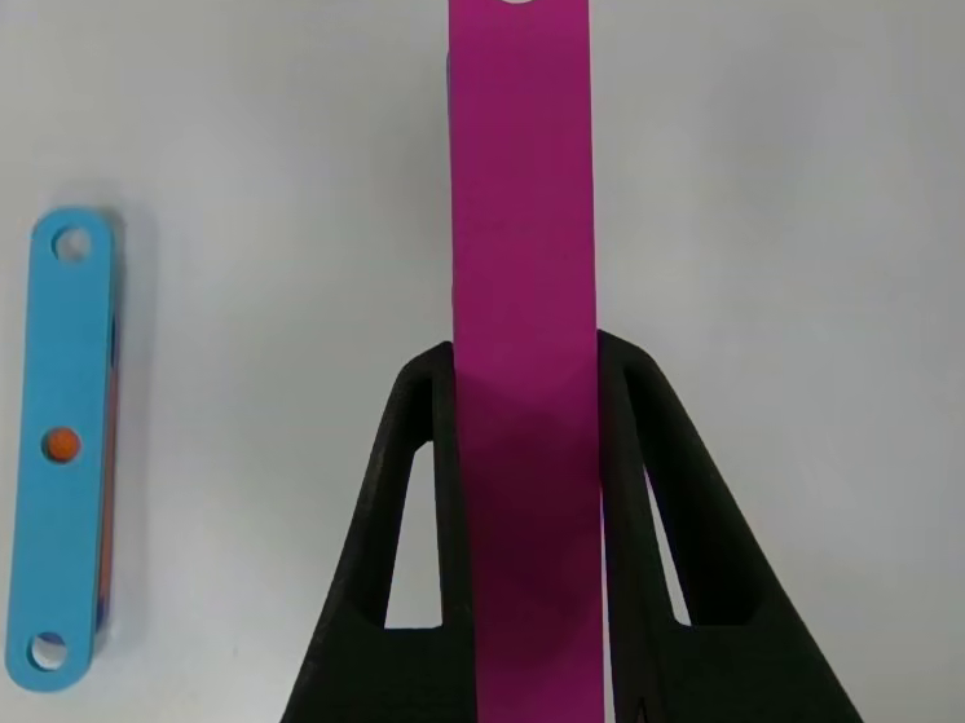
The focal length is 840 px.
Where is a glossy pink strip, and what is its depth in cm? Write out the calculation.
Position in the image: (520, 252)
Edges: (453, 356), (598, 348)
Size in pixels = sqrt((598 - 453)^2 + (356 - 348)^2) = 145 px
True size: about 2.1 cm
Distance = focal length * true size / size in pixels = 840 * 2.1 / 145 = 12.2 cm
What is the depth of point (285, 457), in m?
0.22
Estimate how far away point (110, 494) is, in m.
0.22
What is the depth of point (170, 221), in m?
0.23
